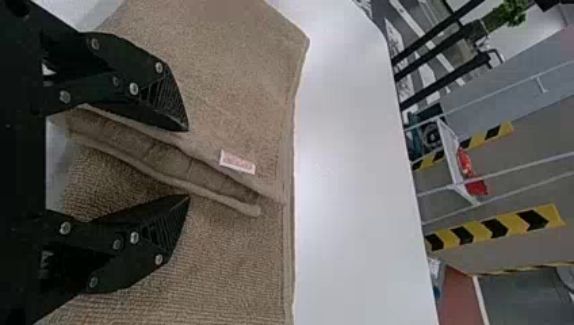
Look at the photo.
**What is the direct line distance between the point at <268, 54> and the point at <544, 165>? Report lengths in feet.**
Close to 6.6 ft.

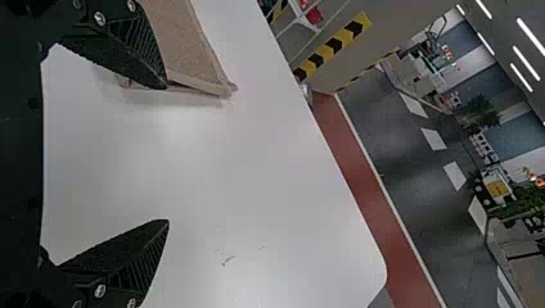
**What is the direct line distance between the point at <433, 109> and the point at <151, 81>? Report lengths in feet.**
Close to 33.4 ft.

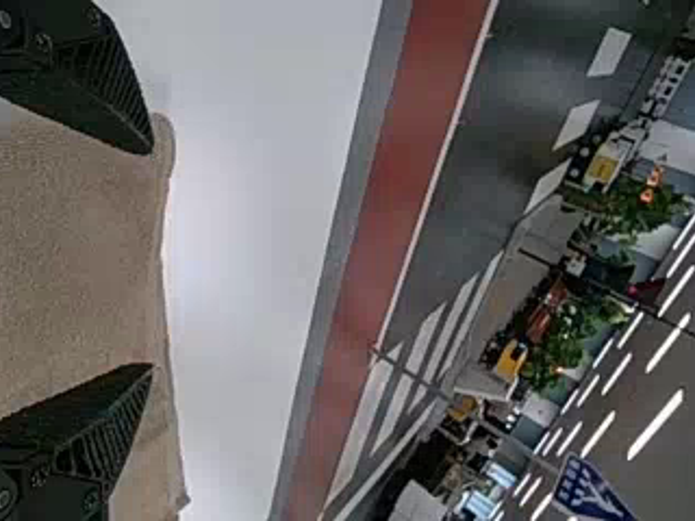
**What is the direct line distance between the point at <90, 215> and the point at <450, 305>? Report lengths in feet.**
Close to 16.6 ft.

